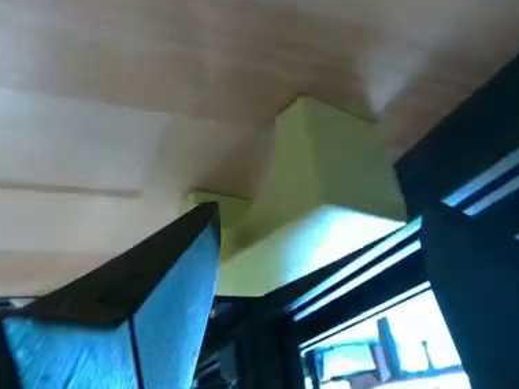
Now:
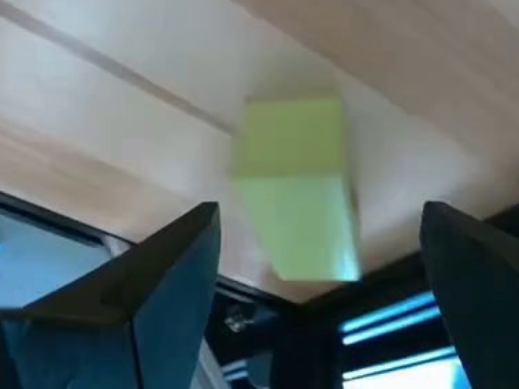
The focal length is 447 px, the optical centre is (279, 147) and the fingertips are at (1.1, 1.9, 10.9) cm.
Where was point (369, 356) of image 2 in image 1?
[319, 325]
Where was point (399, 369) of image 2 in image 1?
[346, 328]
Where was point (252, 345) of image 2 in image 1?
[219, 341]
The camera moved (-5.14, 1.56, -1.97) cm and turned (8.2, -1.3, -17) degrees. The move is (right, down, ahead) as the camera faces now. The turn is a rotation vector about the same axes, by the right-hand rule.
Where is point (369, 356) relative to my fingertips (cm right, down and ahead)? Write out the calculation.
Match in image 1: (319, 325)
Lens distortion: small
Corrected for the turn = (319, 325) rotated by (-8.2, 1.3, 17) degrees = (265, 409)
Parallax in x = 265 − 369 = -104 px
Pixels from centre = 265 − 279 = -14 px
Depth = (focal length × move right − pixels from centre × move ahead) / parallax = (447 × (-5.14) − (-14) × (-1.97)) / (-104) = (-2297.58 − 27.58) / (-104) = -2325.16 / (-104) = 22.4 cm
Right of the camera = (x − centre x) × depth / focal length = (369 − 279) × 22.4 / 447 = 4.5 cm
Down from the camera = (y − centre y) × depth / focal length = (356 − 147) × 22.4 / 447 = 10.5 cm
From the fingertips = (right, down, depth) − fingertips = (4.5, 10.5, 22.4) − (1.1, 1.9, 10.9) = (3.4, 8.6, 11.5) cm
Between the fingers? no
